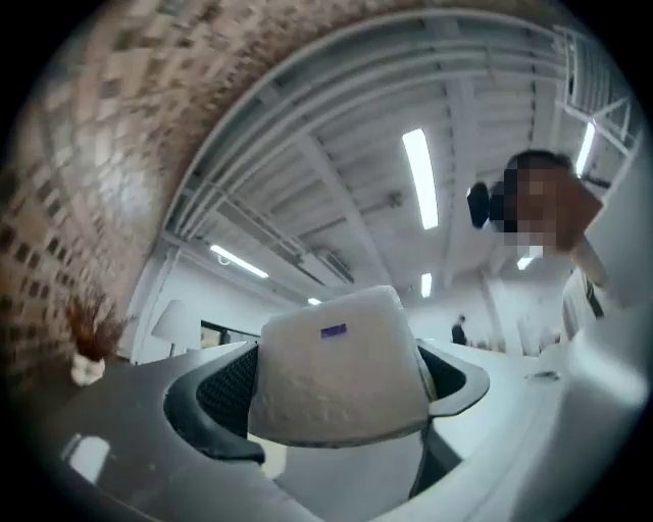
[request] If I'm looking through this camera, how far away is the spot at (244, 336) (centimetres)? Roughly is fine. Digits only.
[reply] 338
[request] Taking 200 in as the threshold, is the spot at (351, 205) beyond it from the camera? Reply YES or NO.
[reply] NO.
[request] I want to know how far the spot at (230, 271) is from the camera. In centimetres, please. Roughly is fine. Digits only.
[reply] 299
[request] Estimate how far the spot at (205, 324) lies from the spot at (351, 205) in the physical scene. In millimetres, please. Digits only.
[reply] 3808
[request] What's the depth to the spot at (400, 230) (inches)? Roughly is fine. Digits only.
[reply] 102
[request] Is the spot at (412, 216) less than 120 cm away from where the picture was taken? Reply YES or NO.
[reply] NO.
